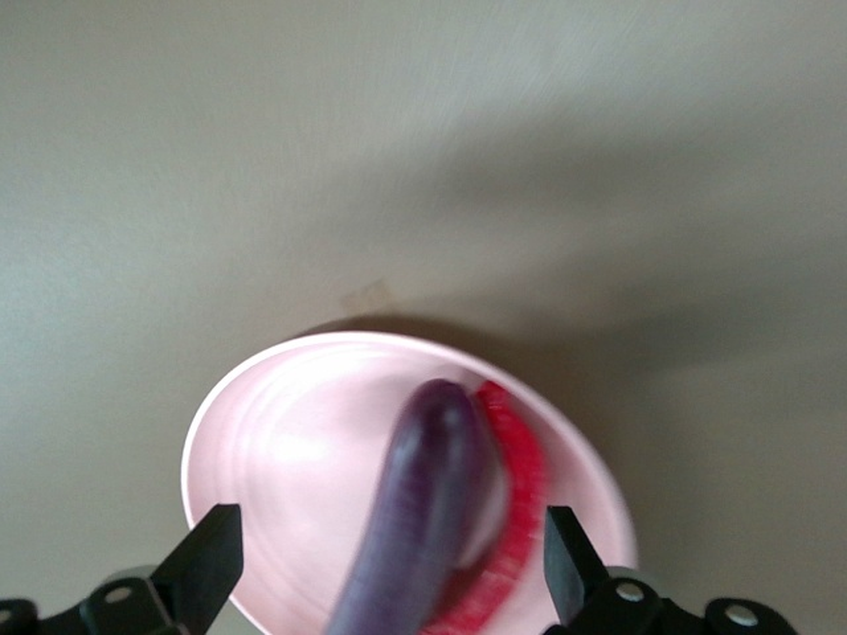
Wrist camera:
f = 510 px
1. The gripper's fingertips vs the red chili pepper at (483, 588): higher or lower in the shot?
Higher.
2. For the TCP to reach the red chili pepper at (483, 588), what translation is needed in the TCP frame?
Right 3.4 cm / down 5.4 cm / forward 4.7 cm.
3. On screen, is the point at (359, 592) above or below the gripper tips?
Below.
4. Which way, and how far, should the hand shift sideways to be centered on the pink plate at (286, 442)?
Left 5.5 cm.
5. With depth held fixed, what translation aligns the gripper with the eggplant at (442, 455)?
Right 1.6 cm / up 1.4 cm.
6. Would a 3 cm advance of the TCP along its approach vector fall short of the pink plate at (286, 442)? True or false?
True.
